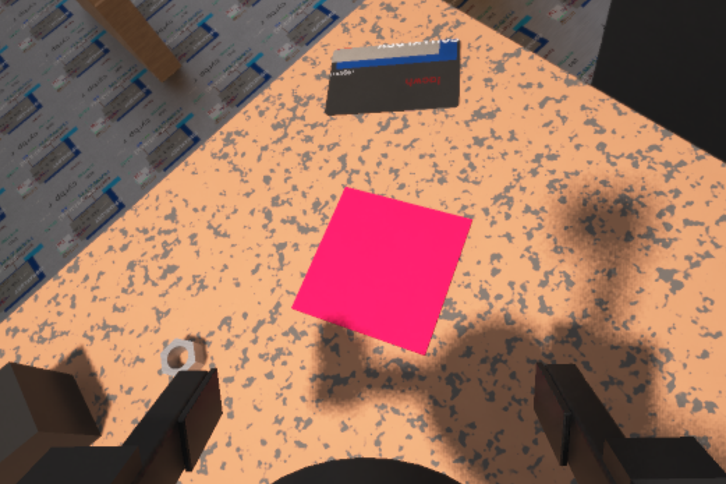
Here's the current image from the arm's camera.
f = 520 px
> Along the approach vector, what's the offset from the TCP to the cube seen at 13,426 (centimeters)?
5.7 cm
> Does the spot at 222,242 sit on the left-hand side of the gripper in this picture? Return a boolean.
true
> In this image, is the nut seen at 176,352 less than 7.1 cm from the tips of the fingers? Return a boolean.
false
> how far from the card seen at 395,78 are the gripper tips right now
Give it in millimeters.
222 mm
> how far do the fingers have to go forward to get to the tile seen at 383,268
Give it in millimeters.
114 mm
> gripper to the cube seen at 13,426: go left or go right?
left
